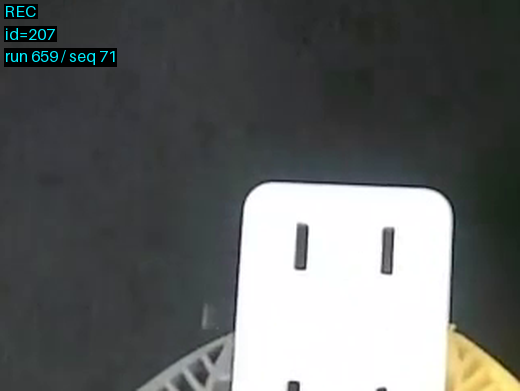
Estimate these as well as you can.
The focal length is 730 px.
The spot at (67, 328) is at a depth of 15.4 centimetres.
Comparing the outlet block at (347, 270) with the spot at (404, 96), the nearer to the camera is the outlet block at (347, 270).
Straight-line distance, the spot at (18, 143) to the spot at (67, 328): 3.9 centimetres.
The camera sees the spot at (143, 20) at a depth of 14.1 centimetres.
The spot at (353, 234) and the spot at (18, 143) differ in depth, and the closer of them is the spot at (353, 234).
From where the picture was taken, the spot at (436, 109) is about 13.6 centimetres away.
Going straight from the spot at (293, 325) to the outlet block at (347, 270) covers 1.1 centimetres.
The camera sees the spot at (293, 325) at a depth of 10.7 centimetres.
